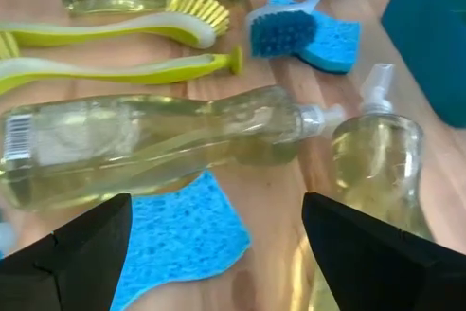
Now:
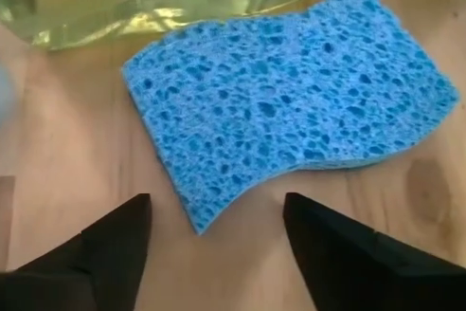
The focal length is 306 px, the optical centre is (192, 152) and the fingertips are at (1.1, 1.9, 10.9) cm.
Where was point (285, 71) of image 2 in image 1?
[163, 228]
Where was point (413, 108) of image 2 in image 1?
[227, 247]
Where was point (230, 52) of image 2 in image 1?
[135, 217]
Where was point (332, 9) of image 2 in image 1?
[192, 191]
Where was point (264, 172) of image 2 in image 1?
[147, 285]
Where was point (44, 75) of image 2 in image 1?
[32, 224]
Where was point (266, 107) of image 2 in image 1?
[151, 249]
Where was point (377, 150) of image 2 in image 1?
[205, 272]
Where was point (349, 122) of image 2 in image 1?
[193, 257]
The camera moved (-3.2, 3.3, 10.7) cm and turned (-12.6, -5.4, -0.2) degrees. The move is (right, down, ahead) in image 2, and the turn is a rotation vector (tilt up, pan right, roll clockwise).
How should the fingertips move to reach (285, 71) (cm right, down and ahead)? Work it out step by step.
Same point in image 1: (163, 228)
Lens distortion: small
Corrected for the turn = (163, 228) rotated by (12.6, 5.4, 0.2) degrees = (192, 159)
Parallax in x = 192 - 285 = -93 px
Pixels from centre = 192 - 192 = 0 px
Depth = (focal length * move right - pixels from centre * move ahead) / parallax = (306 * (-3.2) - 0 * 10.7) / (-93) = (-979.2 - 0) / (-93) = -979.2 / (-93) = 10.5 cm
Right of the camera = (x - centre x) * depth / focal length = (285 - 192) * 10.5 / 306 = 3.2 cm
Down from the camera = (y - centre y) * depth / focal length = (71 - 152) * 10.5 / 306 = -2.8 cm
From the fingertips = (right, down, depth) - fingertips = (3.2, -2.8, 10.5) - (1.1, 1.9, 10.9) = (2.1, -4.7, -0.4) cm
Would the fingertips close on that exact spot? no
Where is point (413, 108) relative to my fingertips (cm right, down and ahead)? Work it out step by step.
Same point in image 1: (227, 247)
Lens distortion: small
Corrected for the turn = (227, 247) rotated by (12.6, 5.4, 0.2) degrees = (254, 178)
Parallax in x = 254 - 413 = -159 px
Pixels from centre = 254 - 192 = 62 px
Depth = (focal length * move right - pixels from centre * move ahead) / parallax = (306 * (-3.2) - 62 * 10.7) / (-159) = (-979.2 - 663.4) / (-159) = -1642.6 / (-159) = 10.3 cm
Right of the camera = (x - centre x) * depth / focal length = (413 - 192) * 10.3 / 306 = 7.4 cm
Down from the camera = (y - centre y) * depth / focal length = (108 - 152) * 10.3 / 306 = -1.5 cm
From the fingertips = (right, down, depth) - fingertips = (7.4, -1.5, 10.3) - (1.1, 1.9, 10.9) = (6.3, -3.4, -0.6) cm
Would the fingertips close on that exact spot? no
